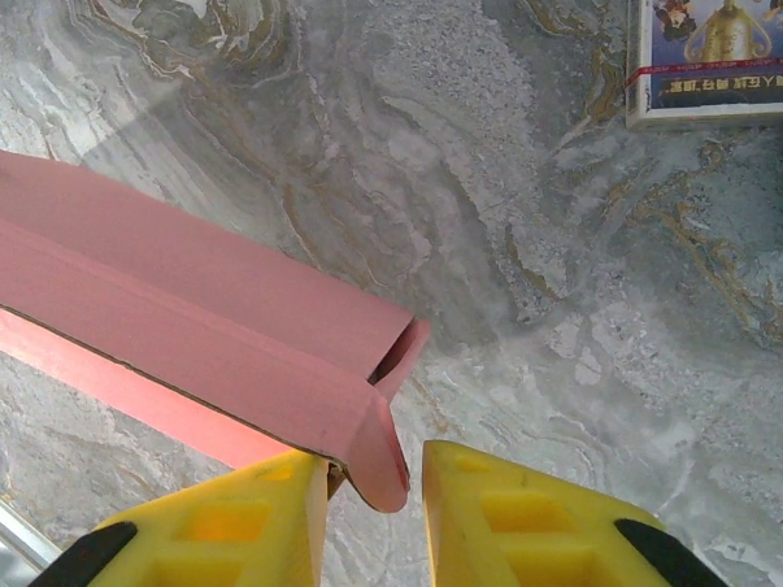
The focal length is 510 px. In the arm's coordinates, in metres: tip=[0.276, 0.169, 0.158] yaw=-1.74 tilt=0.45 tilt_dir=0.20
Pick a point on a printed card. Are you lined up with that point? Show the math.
Printed card: pixel (712, 42)
Going straight down, the gripper lands at: (383, 448)
Gap right in the image ≈ 0.112 m
Gap up in the image ≈ 0.118 m
Image right, in the arm's axes = (cos(yaw), sin(yaw)) = (cos(-1.74), sin(-1.74)) = (-0.168, -0.986)
Image up, in the arm's axes = (-sin(yaw), cos(yaw)) = (0.986, -0.168)
Move = gap right × image right + gap up × image up = 0.112 × (-0.168, -0.986) + 0.118 × (0.986, -0.168) = (0.098, -0.130) m
Target = tip + move = (0.276, 0.169) + (0.098, -0.130) = (0.374, 0.039) m
Length of the move = √(0.098² + (-0.130)²) = 0.163 m
Lined up (within 0.02 m)? 0.163 ≥ 0.02, so no
